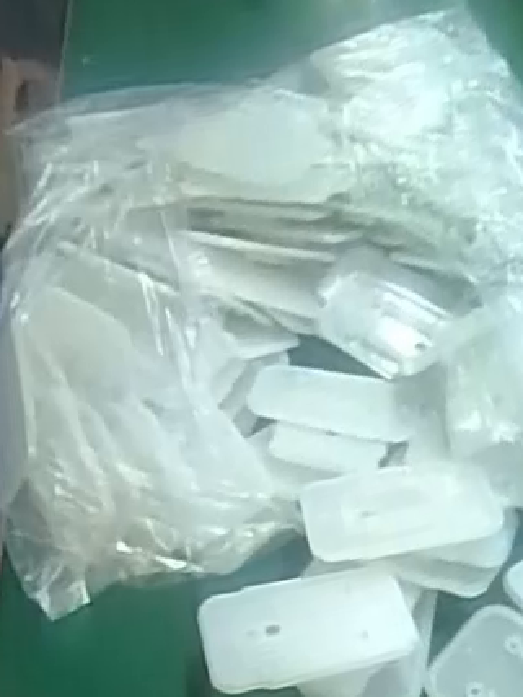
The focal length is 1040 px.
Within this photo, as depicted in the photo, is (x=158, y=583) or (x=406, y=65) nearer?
(x=158, y=583)

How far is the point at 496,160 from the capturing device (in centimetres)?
46.8

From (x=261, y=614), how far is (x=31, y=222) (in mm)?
249

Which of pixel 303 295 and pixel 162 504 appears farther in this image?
pixel 303 295

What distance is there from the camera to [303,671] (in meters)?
0.323

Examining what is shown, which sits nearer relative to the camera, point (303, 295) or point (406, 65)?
point (303, 295)

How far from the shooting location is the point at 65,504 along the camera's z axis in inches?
15.01

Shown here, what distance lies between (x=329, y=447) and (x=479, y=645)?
9.9cm

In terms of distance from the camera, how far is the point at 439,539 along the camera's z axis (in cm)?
35.9

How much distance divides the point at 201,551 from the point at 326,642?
70mm

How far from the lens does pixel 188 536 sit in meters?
0.379

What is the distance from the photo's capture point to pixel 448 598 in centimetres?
35.4

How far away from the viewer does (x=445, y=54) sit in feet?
1.742

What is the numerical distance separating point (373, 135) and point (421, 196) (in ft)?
0.159

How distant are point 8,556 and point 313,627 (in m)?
0.134

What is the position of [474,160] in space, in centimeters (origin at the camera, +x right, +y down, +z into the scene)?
(9.4, -8.2, 46.5)

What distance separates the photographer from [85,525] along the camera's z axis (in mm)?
378

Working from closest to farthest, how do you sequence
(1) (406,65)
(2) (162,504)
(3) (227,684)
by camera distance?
(3) (227,684) → (2) (162,504) → (1) (406,65)

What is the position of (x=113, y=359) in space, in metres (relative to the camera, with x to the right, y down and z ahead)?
(-0.057, 0.005, 0.411)

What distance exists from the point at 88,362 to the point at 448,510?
0.151m

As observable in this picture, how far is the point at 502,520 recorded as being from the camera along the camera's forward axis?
364mm

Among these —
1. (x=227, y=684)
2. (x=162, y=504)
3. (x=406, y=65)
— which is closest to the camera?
(x=227, y=684)

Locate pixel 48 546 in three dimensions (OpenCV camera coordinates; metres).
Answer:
(-0.079, 0.073, 0.386)
